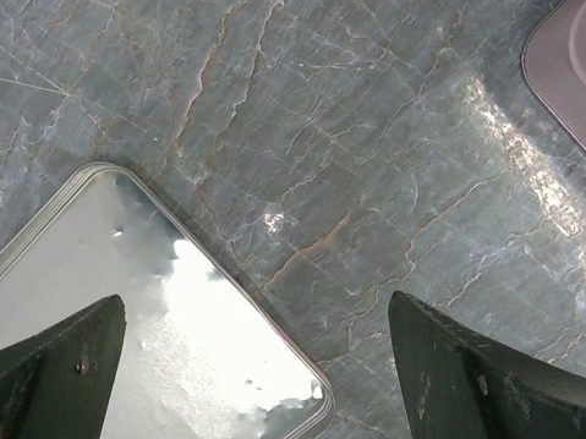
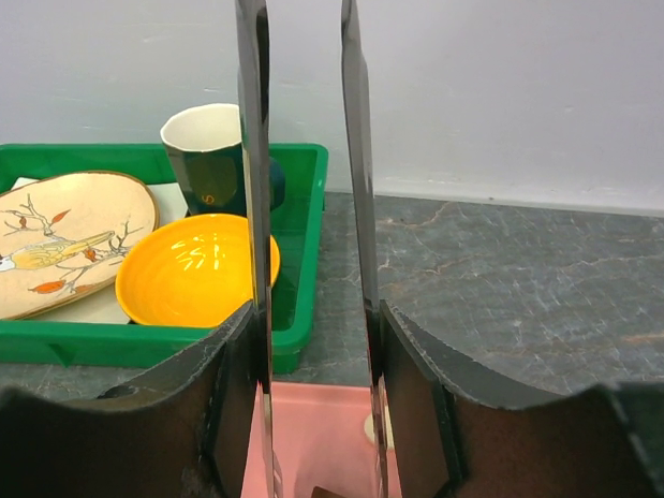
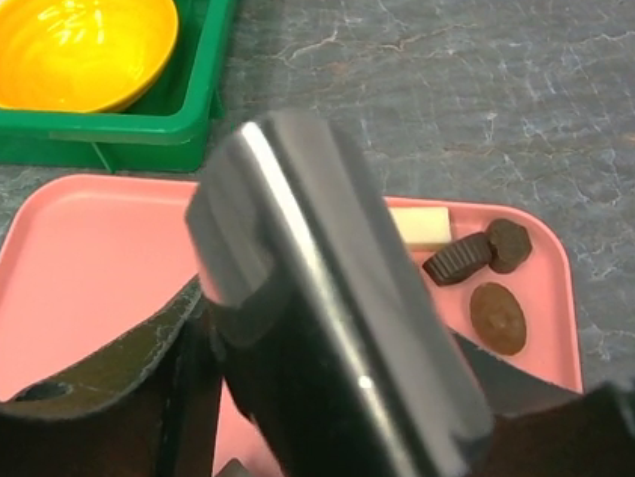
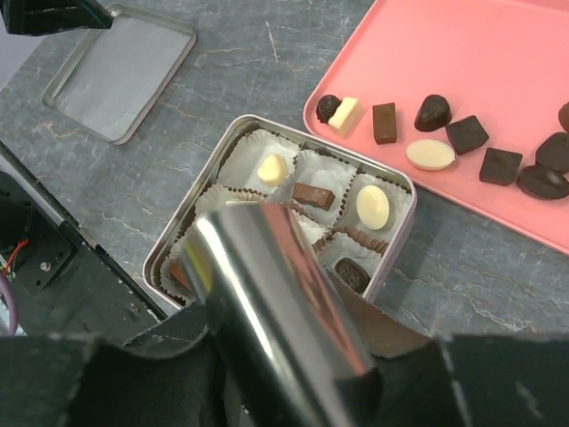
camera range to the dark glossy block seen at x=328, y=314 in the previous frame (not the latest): 7 cm
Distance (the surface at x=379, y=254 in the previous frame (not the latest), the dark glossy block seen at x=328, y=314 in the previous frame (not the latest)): 1 cm
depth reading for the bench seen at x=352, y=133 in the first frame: 23 cm
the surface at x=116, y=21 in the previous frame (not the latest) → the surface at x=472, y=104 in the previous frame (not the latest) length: 23 cm
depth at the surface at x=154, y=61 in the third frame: 35 cm
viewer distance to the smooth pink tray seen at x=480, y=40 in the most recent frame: 36 cm
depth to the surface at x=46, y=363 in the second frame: 32 cm
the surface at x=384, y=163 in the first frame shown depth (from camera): 23 cm
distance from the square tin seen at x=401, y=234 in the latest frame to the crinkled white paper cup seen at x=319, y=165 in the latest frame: 11 cm
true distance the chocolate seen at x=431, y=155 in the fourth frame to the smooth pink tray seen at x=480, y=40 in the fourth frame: 14 cm
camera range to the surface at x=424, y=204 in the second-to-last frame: 33 cm
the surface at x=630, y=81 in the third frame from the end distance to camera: 39 cm
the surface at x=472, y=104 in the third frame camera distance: 37 cm
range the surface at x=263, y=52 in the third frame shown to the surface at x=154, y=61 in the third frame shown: 8 cm
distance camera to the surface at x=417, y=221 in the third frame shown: 32 cm
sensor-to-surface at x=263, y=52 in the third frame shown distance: 40 cm
